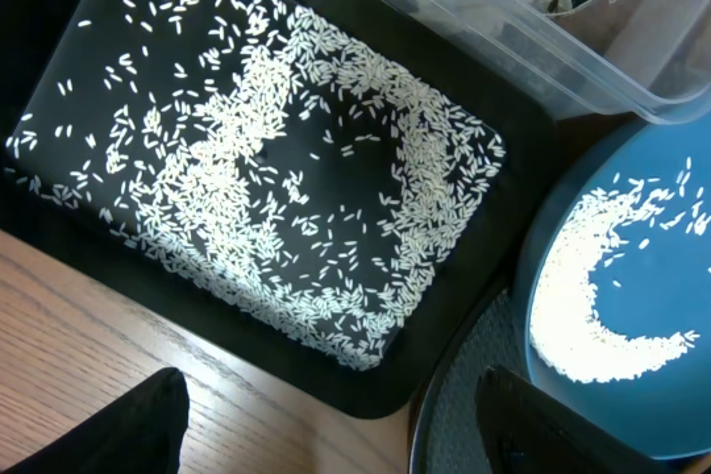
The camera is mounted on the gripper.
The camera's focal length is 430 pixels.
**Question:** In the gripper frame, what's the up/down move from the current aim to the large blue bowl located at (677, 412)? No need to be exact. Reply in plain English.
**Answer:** Offset is 15 cm down.

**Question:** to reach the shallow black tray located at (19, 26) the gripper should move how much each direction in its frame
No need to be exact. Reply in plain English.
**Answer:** Approximately 16 cm to the left, 7 cm up and 16 cm forward.

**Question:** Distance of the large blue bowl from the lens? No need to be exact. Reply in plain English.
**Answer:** I'd say 27 cm.

